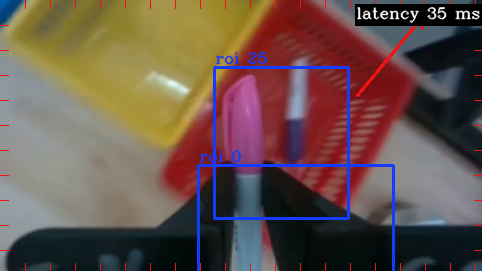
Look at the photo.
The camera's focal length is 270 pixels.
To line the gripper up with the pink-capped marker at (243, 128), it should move 0 cm to the left and 2 cm up.
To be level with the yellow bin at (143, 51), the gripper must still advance 12 cm.
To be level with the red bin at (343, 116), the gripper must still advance 12 cm.
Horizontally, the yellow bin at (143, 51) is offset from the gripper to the left.
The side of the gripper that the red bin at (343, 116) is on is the right.
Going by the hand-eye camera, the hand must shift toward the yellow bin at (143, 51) up.
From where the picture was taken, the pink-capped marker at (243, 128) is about 10 cm away.
